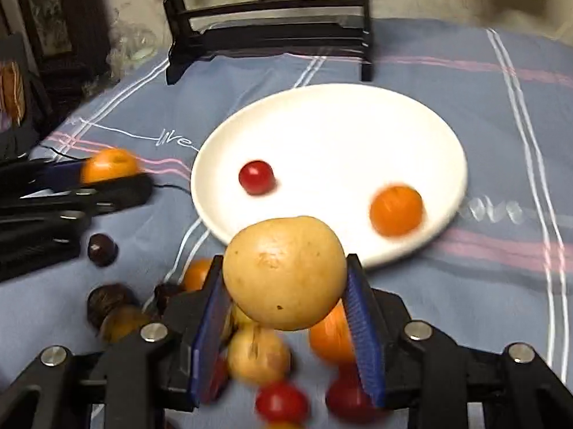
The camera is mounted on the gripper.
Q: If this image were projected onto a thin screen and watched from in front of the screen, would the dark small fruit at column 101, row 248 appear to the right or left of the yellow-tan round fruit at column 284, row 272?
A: left
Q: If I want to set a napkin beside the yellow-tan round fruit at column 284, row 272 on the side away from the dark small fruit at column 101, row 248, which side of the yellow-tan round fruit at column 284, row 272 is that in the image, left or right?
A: right
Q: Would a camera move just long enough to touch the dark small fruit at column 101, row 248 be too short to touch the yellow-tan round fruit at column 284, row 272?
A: no
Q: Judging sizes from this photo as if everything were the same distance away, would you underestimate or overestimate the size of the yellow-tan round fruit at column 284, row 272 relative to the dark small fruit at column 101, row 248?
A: overestimate
